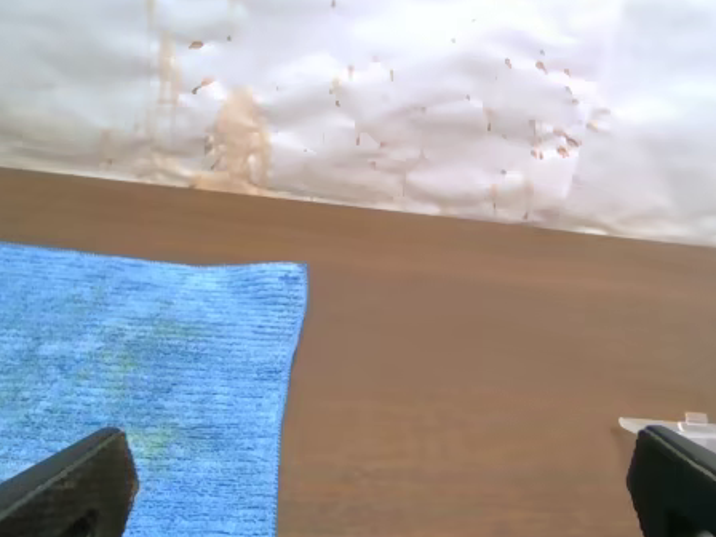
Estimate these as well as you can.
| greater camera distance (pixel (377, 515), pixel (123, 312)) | pixel (123, 312) |
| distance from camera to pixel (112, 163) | 604 mm |
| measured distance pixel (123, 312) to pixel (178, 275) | 61 mm |
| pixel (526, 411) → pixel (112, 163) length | 519 mm |
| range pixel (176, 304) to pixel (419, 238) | 268 mm |
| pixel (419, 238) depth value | 566 mm |
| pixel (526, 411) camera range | 357 mm |
